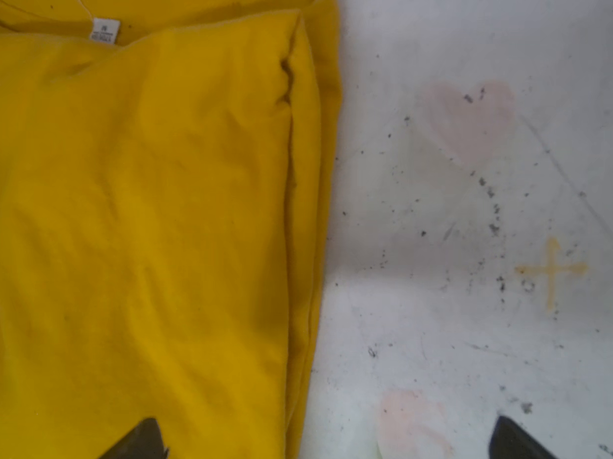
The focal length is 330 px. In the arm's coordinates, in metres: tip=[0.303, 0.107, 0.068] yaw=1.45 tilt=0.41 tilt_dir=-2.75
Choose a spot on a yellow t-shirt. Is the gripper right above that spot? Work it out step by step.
Yellow t-shirt: pixel (112, 181)
Spot straight below the gripper: (348, 346)
Offset right in the image ≈ -0.097 m
Offset up in the image ≈ 0.071 m
Image right, in the arm's axes = (cos(yaw), sin(yaw)) = (cos(1.45), sin(1.45)) = (0.121, 0.993)
Image up, in the arm's axes = (-sin(yaw), cos(yaw)) = (-0.993, 0.121)
Move = offset right * image right + offset up * image up = -0.097 * (0.121, 0.993) + 0.071 * (-0.993, 0.121) = (-0.082, -0.088) m
Goal = tip + move = (0.303, 0.107) + (-0.082, -0.088) = (0.221, 0.019) m
Length of the move = sqrt((-0.082)^2 + (-0.088)^2) = 0.120 m
Lined up (within 0.02 m)? 0.120 >= 0.02, so no
